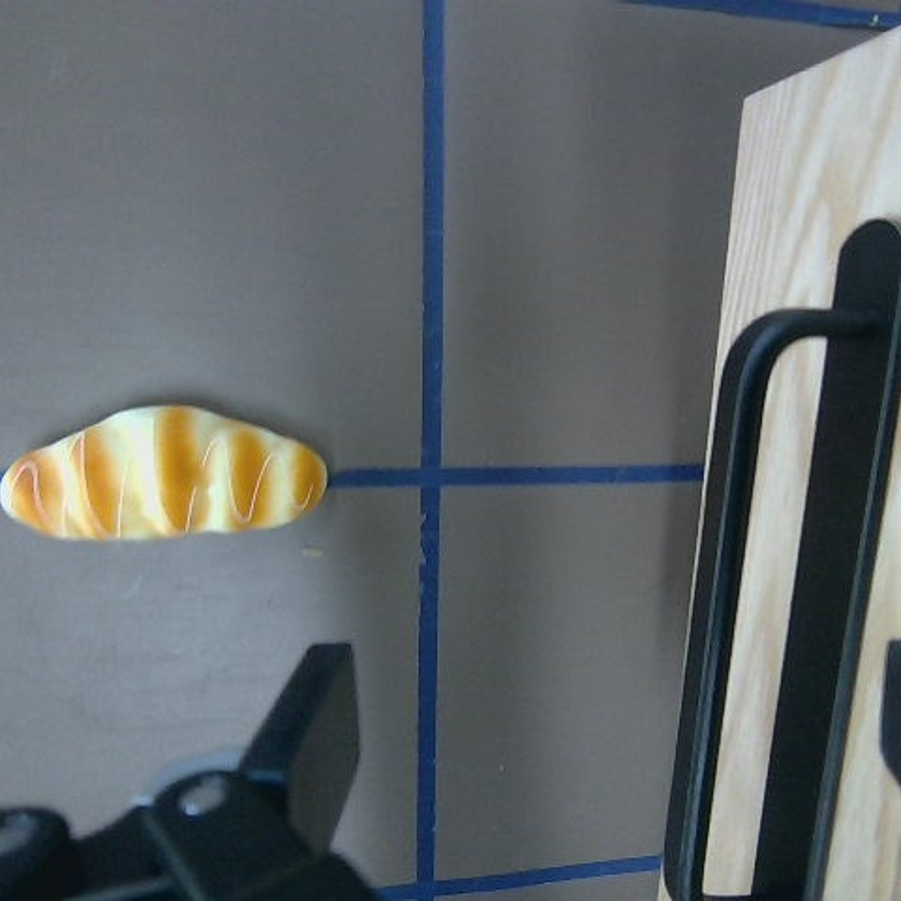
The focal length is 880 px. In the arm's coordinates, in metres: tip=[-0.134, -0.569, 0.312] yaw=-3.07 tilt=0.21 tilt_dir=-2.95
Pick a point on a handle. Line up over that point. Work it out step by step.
Handle: pixel (800, 605)
Where the gripper would land: (473, 425)
Gap right in the picture ≈ 0.061 m
Gap up in the picture ≈ -0.013 m
Picture right, in the arm's axes = (cos(yaw), sin(yaw)) = (cos(-3.07), sin(-3.07)) = (-0.997, -0.072)
Picture up, in the arm's axes = (-sin(yaw), cos(yaw)) = (0.072, -0.997)
Move = gap right · picture right + gap up · picture up = 0.061 · (-0.997, -0.072) + (-0.013) · (0.072, -0.997) = (-0.062, 0.009) m
Target = tip + move = (-0.134, -0.569) + (-0.062, 0.009) = (-0.196, -0.560) m
Length of the move = √((-0.062)² + 0.009²) = 0.063 m
Lined up already (within 0.02 m)? 0.063 ≥ 0.02, so no
